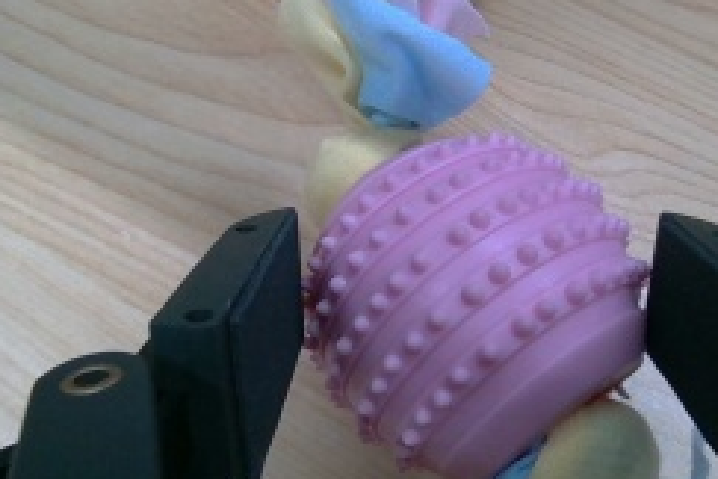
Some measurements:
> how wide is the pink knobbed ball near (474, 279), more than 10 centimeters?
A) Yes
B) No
B) No
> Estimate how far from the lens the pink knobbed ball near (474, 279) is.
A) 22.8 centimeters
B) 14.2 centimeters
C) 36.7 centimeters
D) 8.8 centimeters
D) 8.8 centimeters
